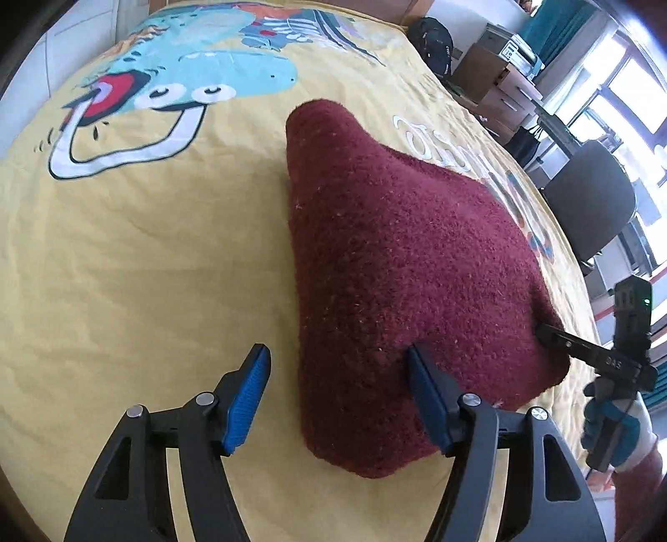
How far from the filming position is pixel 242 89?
282 millimetres

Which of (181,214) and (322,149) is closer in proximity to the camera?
(322,149)

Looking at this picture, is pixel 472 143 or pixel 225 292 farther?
pixel 472 143

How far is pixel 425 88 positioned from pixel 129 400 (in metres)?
0.946

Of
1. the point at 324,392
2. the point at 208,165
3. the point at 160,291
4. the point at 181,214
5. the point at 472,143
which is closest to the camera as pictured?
the point at 324,392

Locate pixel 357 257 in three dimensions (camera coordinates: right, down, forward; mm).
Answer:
(12, -12, 129)

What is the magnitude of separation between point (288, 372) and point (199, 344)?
0.203 feet

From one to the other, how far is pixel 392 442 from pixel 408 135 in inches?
15.66

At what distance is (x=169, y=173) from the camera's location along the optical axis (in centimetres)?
18.9

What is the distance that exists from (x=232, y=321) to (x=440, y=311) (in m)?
0.130

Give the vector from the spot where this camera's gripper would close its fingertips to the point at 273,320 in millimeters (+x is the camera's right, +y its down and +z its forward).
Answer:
(-41, -7, 37)

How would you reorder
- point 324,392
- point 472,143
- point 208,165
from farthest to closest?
point 472,143, point 208,165, point 324,392

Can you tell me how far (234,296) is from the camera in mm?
166

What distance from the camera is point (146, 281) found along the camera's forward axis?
14.8 centimetres

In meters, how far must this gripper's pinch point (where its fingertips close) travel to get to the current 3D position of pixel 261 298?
0.068

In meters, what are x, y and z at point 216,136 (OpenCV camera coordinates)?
(-0.127, -0.154, 0.223)

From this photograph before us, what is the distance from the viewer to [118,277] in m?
0.141

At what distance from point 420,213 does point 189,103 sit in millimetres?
327

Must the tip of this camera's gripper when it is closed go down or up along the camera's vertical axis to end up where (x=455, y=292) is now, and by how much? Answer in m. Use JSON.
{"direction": "up", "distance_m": 0.027}

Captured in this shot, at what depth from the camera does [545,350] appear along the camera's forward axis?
16.9 centimetres

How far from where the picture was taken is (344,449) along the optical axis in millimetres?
107

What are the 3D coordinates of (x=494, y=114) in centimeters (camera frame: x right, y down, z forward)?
(106.0, -109.6, 117.2)

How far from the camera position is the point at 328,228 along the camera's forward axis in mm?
139

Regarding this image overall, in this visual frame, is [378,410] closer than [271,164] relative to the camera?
Yes

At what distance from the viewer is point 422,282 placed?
0.132 m

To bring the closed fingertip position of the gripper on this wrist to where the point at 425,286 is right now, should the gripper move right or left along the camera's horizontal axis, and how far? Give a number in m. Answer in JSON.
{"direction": "right", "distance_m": 0.050}

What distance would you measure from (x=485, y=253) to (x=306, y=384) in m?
0.155
